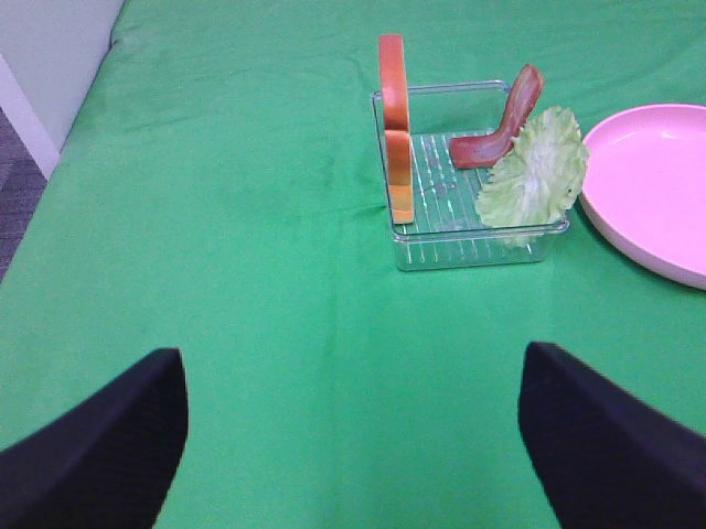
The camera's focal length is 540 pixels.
- What's the depth to the lettuce leaf located at (535, 170)?
- around 17.9 inches
- Give me the range from the camera to the surface at (355, 202).
- around 19.6 inches
- Estimate depth: the surface at (408, 485).
- around 13.3 inches
- What's the range from the camera to the surface at (320, 332)?
- around 16.1 inches
- closest to cam between the surface at (217, 331) and the surface at (134, 170)?
- the surface at (217, 331)
- Is the surface at (263, 483) farther from the camera than the surface at (651, 267)?
- no
